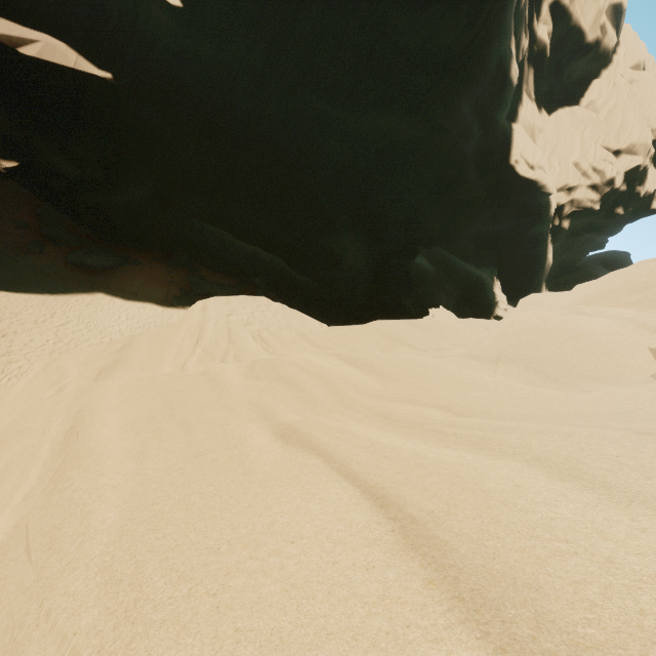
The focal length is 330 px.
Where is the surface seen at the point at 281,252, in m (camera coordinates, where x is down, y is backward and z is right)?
(-6.58, -28.64, -4.07)

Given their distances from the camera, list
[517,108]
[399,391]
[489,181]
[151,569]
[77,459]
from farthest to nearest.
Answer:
[517,108] → [489,181] → [399,391] → [77,459] → [151,569]

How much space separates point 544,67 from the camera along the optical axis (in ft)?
143

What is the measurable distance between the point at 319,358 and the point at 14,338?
2124 centimetres

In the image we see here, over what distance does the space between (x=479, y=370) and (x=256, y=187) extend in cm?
2593

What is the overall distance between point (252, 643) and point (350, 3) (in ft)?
103

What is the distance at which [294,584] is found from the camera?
47.8 inches

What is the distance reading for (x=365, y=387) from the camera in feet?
14.0

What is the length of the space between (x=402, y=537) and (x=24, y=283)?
97.5 ft

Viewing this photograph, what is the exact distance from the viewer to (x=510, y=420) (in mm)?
2578

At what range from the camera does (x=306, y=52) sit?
22.5 meters

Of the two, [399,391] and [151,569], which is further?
[399,391]

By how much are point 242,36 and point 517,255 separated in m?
41.7

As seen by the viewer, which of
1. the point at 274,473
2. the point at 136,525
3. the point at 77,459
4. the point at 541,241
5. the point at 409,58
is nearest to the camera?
the point at 136,525

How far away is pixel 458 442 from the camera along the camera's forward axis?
85.0 inches

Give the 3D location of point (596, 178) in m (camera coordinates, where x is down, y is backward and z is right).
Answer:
(-20.26, -44.56, 36.42)

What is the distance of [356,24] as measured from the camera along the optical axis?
75.8 feet

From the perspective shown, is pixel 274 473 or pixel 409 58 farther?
pixel 409 58

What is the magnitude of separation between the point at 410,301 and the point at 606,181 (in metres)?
37.0

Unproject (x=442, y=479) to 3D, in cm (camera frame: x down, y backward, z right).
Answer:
(74, -161, 56)

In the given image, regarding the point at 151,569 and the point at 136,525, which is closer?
the point at 151,569

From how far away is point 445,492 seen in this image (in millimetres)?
1496

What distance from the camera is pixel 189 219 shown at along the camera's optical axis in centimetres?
2797
